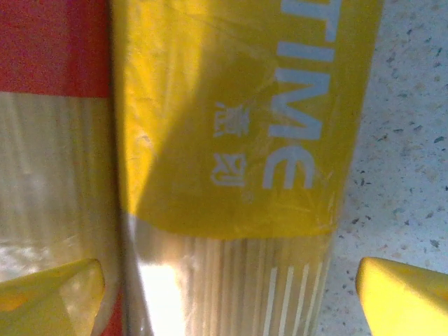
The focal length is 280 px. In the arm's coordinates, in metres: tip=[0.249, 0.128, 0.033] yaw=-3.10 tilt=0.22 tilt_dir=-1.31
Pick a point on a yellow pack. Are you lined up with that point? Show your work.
Yellow pack: at (240, 94)
Spot straight below the gripper: (229, 272)
Gap right in the image ≈ 0.003 m
Gap up in the image ≈ 0.058 m
Image right, in the arm's axes = (cos(yaw), sin(yaw)) = (cos(-3.10), sin(-3.10)) = (-0.999, -0.042)
Image up, in the arm's axes = (-sin(yaw), cos(yaw)) = (0.042, -0.999)
Move = gap right × image right + gap up × image up = 0.003 × (-0.999, -0.042) + 0.058 × (0.042, -0.999) = (-0.001, -0.058) m
Goal = tip + move = (0.249, 0.128) + (-0.001, -0.058) = (0.248, 0.070) m
Distance to move = √((-0.001)² + (-0.058)²) = 0.058 m
Lined up (within 0.02 m)? 0.058 ≥ 0.02, so no
